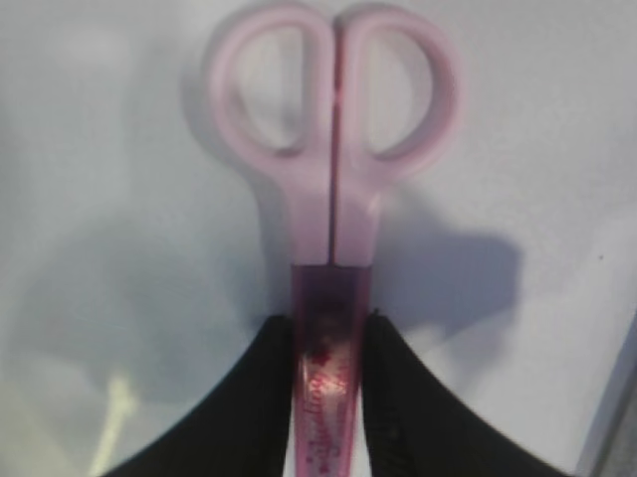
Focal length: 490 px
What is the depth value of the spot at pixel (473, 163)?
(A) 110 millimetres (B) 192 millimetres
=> A
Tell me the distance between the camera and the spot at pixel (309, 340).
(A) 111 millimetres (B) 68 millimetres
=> A
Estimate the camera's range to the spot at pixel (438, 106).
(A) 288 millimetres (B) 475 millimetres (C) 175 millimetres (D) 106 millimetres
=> D
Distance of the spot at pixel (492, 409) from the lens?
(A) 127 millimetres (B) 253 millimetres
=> A
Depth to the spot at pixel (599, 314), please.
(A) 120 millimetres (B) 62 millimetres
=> A
